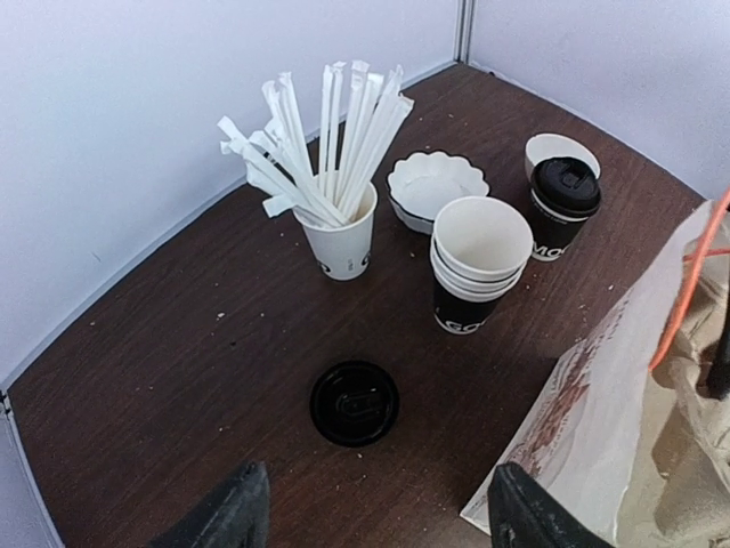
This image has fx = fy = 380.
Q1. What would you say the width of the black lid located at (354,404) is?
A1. 87mm

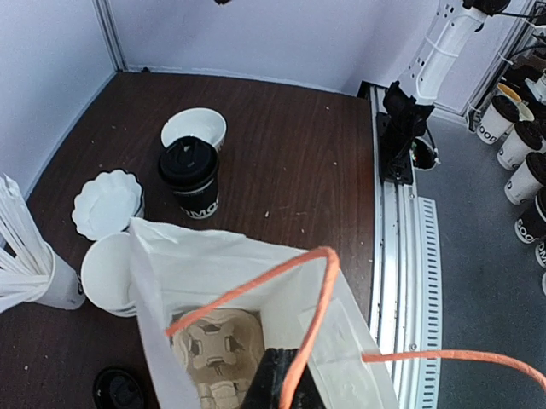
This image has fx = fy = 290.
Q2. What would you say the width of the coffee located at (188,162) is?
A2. 76mm

